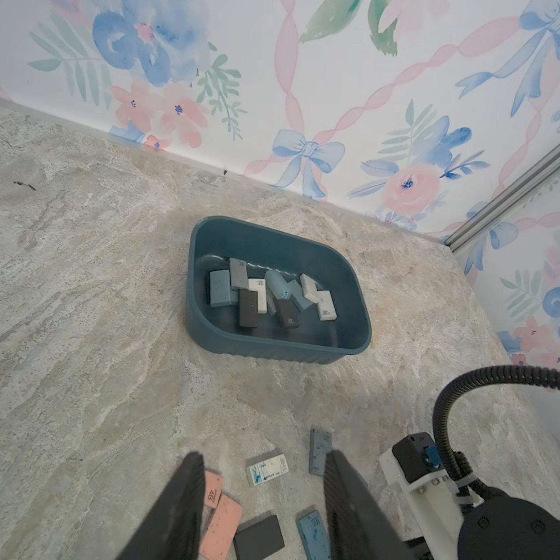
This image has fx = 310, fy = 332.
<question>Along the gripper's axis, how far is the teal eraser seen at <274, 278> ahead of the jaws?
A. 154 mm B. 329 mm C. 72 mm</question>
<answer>B</answer>
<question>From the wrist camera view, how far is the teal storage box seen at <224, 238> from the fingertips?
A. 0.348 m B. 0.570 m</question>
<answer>A</answer>
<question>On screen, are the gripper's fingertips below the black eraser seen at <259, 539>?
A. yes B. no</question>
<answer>B</answer>
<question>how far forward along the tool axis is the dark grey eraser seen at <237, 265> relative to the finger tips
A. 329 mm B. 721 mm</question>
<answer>A</answer>
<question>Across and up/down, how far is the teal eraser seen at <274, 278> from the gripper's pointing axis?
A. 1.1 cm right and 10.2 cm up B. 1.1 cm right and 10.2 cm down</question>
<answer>B</answer>
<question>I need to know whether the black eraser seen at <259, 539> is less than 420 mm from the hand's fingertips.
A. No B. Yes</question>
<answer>B</answer>
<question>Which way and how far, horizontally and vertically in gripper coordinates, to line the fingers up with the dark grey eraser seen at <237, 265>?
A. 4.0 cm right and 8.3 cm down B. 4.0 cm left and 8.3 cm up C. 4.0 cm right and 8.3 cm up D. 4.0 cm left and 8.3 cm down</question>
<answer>D</answer>
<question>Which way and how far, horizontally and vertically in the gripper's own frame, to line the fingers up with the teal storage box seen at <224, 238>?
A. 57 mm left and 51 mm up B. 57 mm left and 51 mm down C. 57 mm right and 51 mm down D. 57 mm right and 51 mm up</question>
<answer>B</answer>
